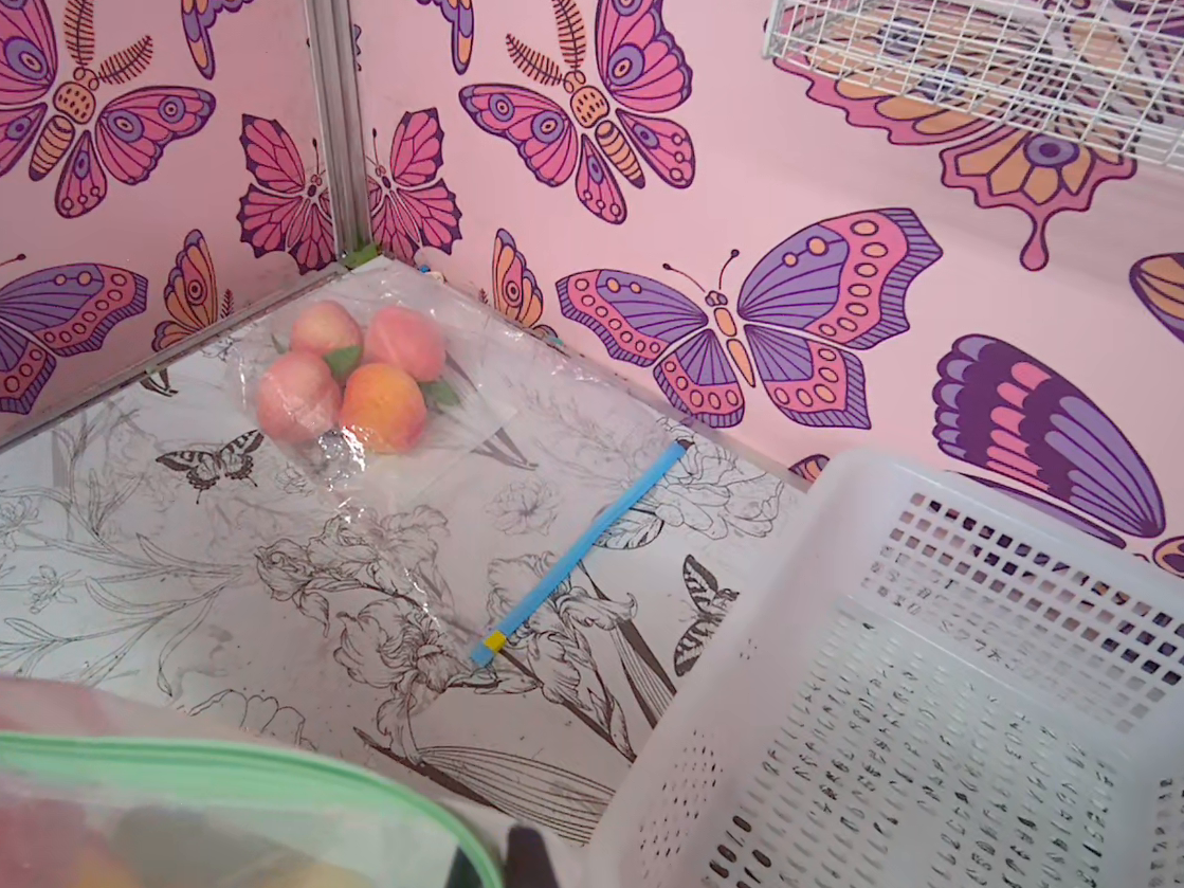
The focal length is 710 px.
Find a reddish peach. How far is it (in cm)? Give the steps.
Position in the image: (299, 393)
Opposite edges: (257, 396), (340, 396)
Apparent size = 340 - 257 = 83 px
Real size ≈ 6.5 cm
Distance = focal length × real size / apparent size = 710 × 6.5 / 83 = 55.6 cm
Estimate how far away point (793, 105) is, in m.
0.489
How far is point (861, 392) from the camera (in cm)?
55.6
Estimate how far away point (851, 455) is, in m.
0.467
